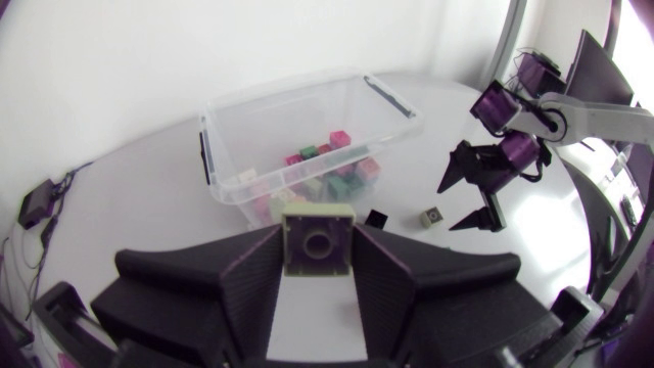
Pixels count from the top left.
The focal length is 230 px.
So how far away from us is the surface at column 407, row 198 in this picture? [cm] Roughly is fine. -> 41 cm
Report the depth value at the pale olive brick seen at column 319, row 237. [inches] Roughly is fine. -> 4 in
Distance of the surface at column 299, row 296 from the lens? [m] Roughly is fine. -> 0.30 m
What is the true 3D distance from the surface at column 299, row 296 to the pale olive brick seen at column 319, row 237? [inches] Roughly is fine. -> 10 in
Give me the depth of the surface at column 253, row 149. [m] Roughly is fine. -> 0.40 m
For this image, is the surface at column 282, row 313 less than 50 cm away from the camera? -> Yes
